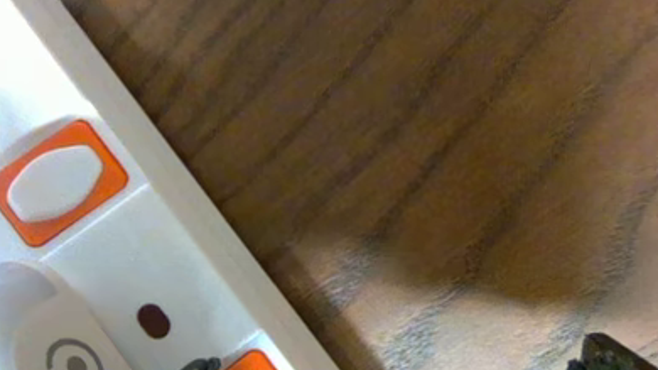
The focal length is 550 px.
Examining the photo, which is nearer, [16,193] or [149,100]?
[16,193]

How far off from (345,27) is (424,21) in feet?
0.054

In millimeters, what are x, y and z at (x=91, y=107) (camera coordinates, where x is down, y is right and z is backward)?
(-15, -46, -111)

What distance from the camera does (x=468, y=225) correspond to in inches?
4.47

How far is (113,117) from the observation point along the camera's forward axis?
0.114m

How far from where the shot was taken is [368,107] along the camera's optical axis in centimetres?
11.6

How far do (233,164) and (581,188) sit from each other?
0.074 metres

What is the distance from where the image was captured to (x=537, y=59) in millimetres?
107

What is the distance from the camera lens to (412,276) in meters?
0.118

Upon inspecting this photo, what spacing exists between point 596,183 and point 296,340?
0.070m

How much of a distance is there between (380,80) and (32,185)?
0.070m

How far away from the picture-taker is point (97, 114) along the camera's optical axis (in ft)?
0.364

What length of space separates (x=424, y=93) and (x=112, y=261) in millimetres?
70

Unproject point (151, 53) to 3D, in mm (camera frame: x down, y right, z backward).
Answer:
(-29, -39, -126)

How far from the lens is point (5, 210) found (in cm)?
10.7

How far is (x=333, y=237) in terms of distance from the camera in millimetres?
121

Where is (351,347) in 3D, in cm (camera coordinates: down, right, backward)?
(3.6, 0.5, -12.3)

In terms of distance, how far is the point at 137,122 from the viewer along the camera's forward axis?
4.73 inches
